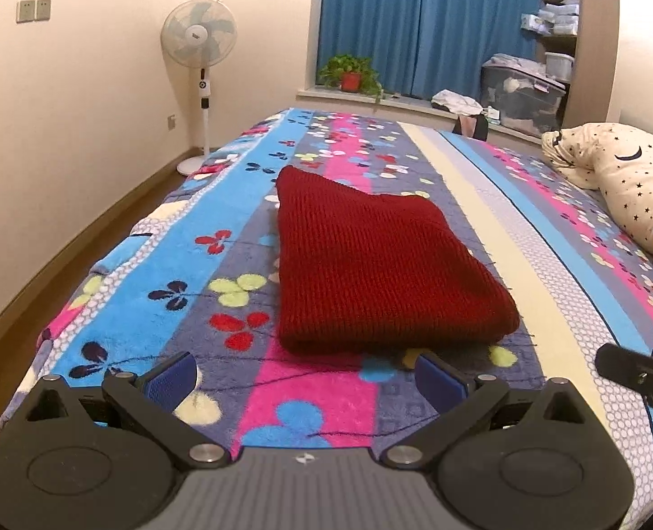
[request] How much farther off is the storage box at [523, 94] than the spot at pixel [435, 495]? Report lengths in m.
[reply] 1.8
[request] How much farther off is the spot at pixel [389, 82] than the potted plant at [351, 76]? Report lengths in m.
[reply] 0.4
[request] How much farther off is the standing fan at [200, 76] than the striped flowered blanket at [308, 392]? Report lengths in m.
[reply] 1.5
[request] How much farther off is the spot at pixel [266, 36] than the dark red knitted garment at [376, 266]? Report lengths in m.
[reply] 1.4
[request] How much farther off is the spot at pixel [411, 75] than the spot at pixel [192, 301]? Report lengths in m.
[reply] 2.0
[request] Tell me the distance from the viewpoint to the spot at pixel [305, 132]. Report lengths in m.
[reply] 1.2
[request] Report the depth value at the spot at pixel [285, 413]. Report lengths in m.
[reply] 0.3
